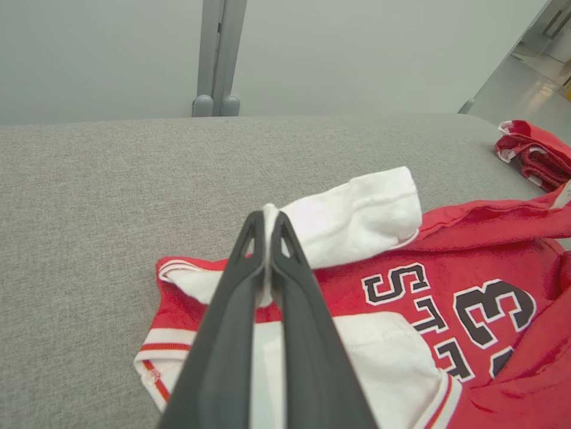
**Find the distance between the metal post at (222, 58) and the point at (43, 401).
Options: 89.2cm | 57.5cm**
57.5cm

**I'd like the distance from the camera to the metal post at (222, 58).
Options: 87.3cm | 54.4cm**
54.4cm

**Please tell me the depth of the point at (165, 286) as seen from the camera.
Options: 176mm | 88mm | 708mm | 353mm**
176mm

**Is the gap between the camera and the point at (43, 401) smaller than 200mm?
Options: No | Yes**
Yes

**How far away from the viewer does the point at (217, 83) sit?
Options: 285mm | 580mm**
580mm

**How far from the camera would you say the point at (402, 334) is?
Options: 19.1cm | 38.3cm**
19.1cm

